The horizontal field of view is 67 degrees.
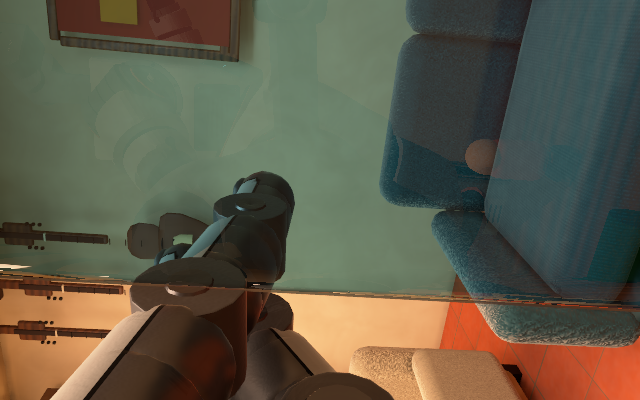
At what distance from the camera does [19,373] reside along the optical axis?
3370 mm

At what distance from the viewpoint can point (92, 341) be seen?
10.843ft

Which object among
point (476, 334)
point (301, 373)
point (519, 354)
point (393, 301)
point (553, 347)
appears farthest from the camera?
point (393, 301)

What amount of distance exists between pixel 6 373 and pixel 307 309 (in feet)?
6.980

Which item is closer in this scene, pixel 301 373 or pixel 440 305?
pixel 301 373

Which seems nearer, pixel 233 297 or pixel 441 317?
pixel 233 297

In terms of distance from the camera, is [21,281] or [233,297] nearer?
[233,297]

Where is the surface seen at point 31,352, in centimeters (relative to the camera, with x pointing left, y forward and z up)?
(195.9, 331.1, -103.5)

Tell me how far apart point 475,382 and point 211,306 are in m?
2.258

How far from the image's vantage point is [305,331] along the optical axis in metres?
3.370

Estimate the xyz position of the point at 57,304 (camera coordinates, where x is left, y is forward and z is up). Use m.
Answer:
(1.714, 3.184, -0.682)

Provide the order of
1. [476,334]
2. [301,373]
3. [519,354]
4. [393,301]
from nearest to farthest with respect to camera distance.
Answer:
[301,373], [519,354], [476,334], [393,301]

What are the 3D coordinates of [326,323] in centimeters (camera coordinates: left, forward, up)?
(-4.5, 335.4, -84.9)

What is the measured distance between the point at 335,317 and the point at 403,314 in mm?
470

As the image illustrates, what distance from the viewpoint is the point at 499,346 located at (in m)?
2.584

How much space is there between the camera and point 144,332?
0.206 feet

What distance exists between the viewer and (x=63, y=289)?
9.601 ft

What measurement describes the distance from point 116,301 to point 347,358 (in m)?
1.623

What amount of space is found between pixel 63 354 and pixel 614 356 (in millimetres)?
3261

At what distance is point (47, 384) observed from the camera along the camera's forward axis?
3.417 meters

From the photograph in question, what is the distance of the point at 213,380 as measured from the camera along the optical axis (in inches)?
2.48

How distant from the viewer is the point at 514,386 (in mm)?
2179

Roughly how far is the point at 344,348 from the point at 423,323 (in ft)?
1.906
